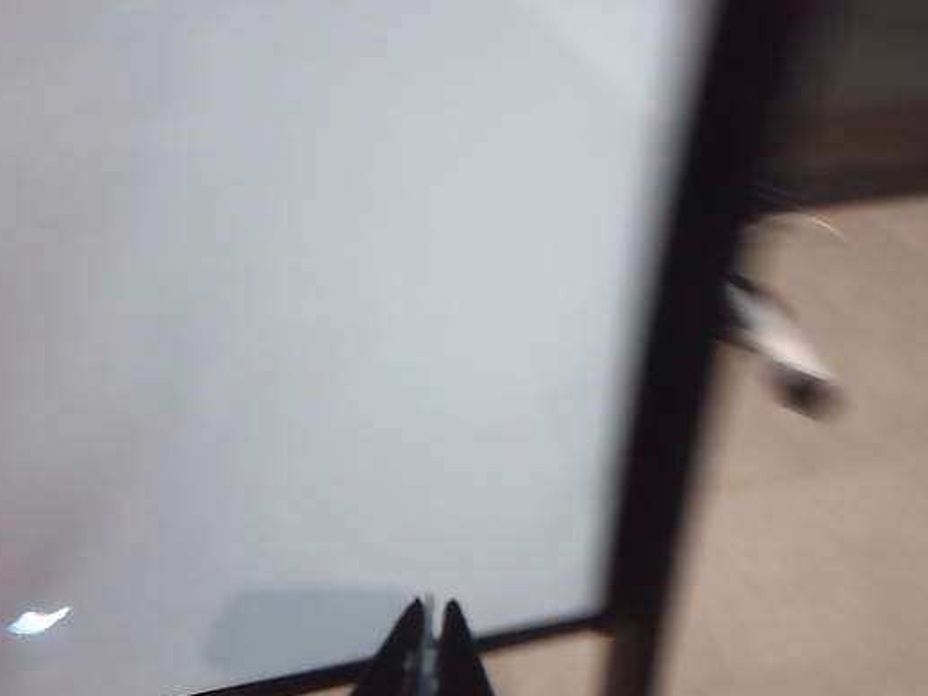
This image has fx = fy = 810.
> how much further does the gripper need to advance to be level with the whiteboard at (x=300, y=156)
17.2 cm in the pointing direction.
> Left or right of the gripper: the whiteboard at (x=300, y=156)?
My answer: left.
